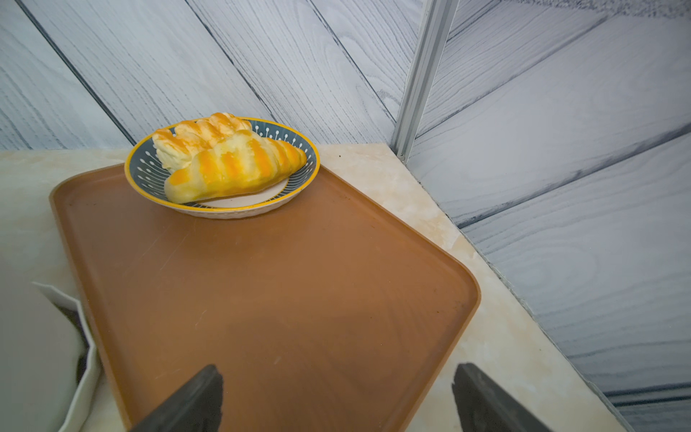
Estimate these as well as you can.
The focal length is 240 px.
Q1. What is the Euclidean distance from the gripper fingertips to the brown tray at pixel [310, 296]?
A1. 0.118 m

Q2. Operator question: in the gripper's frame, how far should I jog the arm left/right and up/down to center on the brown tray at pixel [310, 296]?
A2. left: 0.027 m; down: 0.054 m

